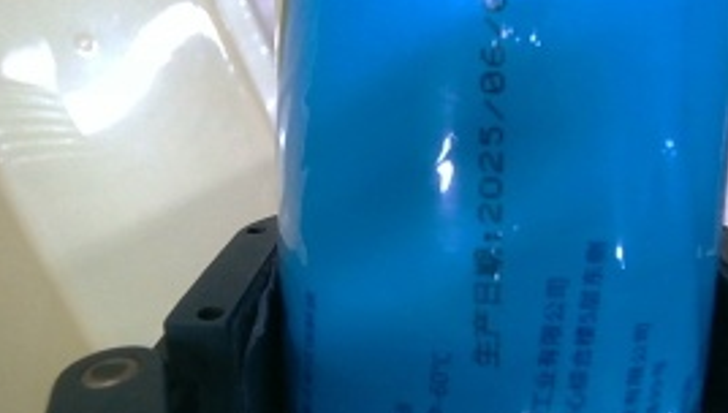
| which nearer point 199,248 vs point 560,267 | point 560,267 |
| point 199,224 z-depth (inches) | 13.2 |
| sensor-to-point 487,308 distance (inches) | 2.4 |
